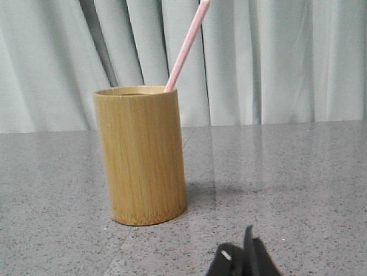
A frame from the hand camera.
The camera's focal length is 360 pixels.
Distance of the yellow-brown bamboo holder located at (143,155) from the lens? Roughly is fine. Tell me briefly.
About 35 centimeters from the camera.
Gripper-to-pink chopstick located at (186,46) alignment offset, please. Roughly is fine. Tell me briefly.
I'd say 5 centimeters to the left and 6 centimeters up.
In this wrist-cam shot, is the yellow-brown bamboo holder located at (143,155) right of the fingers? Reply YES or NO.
NO
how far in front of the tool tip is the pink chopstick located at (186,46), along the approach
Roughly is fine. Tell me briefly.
26 centimeters.
